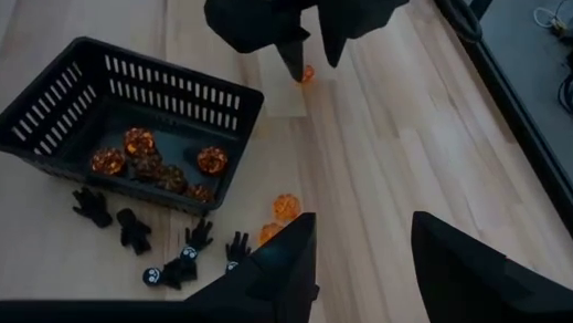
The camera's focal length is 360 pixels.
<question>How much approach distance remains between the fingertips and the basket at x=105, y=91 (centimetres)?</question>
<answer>21.5</answer>
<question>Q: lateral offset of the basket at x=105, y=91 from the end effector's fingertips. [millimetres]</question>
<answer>left 205</answer>
